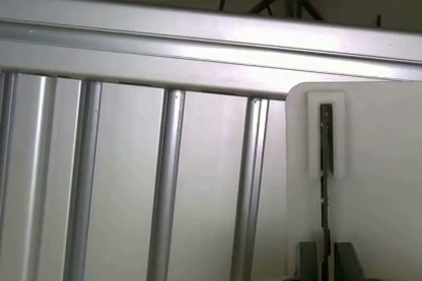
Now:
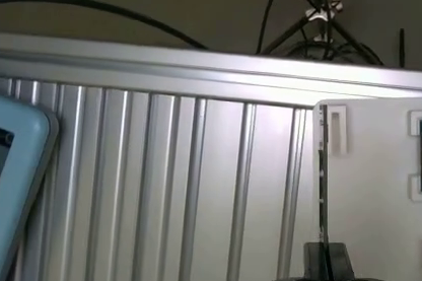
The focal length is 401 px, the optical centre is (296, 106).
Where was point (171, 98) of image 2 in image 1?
[41, 80]
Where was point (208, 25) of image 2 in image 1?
hidden
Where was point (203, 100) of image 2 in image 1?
[96, 84]
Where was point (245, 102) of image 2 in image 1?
[169, 88]
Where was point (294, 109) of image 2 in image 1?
[250, 98]
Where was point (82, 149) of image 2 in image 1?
out of view
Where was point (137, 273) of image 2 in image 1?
out of view
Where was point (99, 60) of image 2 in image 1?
out of view
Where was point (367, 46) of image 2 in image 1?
hidden
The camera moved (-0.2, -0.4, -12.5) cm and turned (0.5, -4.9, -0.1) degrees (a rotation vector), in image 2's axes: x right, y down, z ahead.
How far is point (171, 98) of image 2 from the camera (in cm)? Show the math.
Same point in image 1: (41, 80)
Lens distortion: small
With the camera's turn undone = (41, 80) rotated by (-0.5, 4.9, 0.1) degrees = (87, 84)
Parallax in x = 87 - 171 = -84 px
Pixels from centre = 87 - 296 = -209 px
Depth = (focal length · move right - pixels from centre · move ahead) / parallax = (401 · (-0.2) - (-209) · (-12.5)) / (-84) = (-80.2 - 2612.5) / (-84) = -2692.7 / (-84) = 32.1 cm
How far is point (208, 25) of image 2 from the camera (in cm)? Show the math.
Same point in image 1: hidden, so can't triangulate
Depth ≈ 118.9 cm
